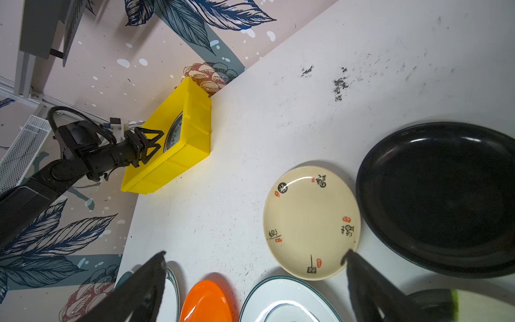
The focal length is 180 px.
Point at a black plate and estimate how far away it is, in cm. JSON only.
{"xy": [435, 182], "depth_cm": 20.2}
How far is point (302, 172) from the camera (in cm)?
30.4
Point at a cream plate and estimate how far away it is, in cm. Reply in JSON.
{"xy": [312, 218], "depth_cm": 27.9}
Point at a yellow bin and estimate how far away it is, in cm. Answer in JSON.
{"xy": [145, 178], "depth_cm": 55.9}
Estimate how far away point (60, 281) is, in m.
0.578
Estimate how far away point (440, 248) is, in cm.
18.1
